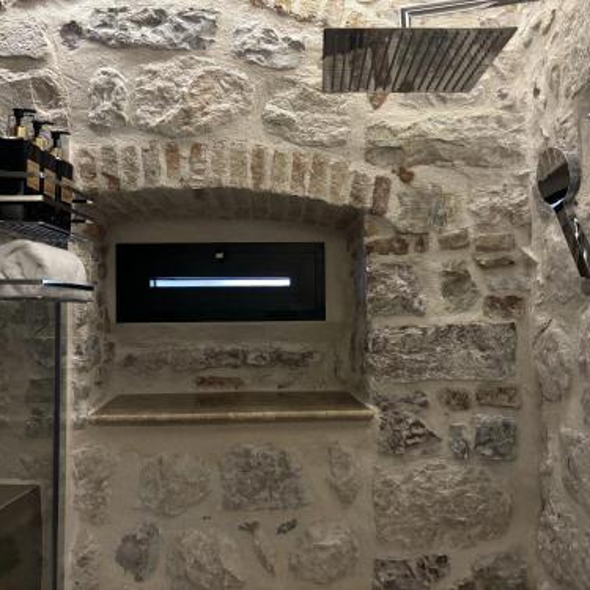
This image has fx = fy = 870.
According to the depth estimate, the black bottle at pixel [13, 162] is 1.6 meters from the camera.
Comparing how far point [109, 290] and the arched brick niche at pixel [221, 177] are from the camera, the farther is point [109, 290].
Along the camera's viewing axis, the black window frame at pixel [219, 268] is 2.1 meters out.
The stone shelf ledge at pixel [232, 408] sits 1.8 meters from the camera.
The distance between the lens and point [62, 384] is 1.8 meters.
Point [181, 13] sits 1.8 meters from the camera.
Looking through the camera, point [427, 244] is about 1.8 meters away.
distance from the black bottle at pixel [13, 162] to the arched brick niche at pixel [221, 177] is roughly 0.4 meters
